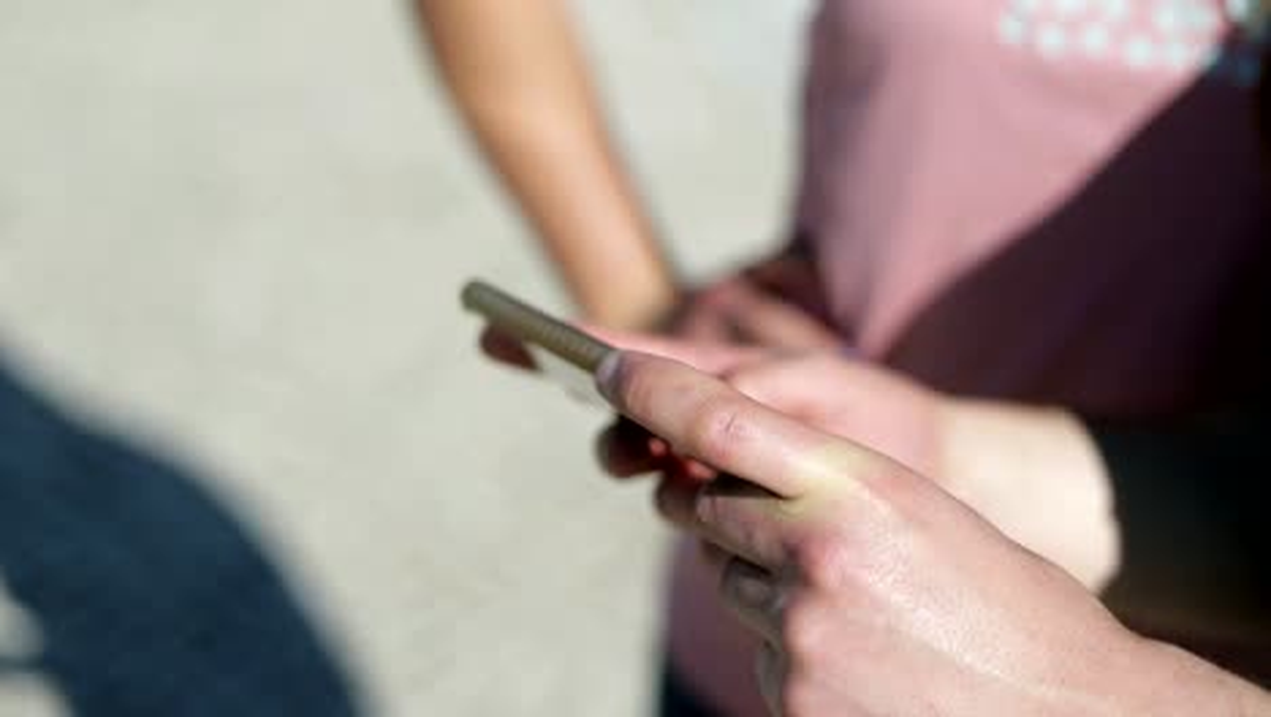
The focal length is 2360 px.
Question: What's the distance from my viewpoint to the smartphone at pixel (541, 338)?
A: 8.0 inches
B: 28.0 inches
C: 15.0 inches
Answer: B

